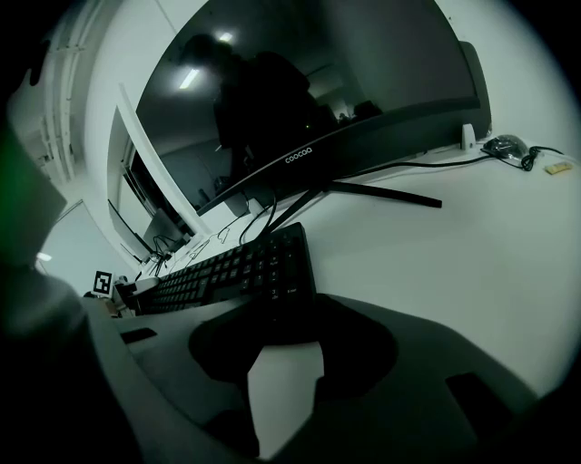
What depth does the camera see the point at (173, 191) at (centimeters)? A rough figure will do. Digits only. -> 59
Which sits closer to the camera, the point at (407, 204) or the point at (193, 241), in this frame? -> point at (407, 204)
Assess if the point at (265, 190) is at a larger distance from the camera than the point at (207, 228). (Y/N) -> N
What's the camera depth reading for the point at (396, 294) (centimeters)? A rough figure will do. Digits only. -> 9
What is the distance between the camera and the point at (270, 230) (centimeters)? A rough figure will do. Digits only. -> 27
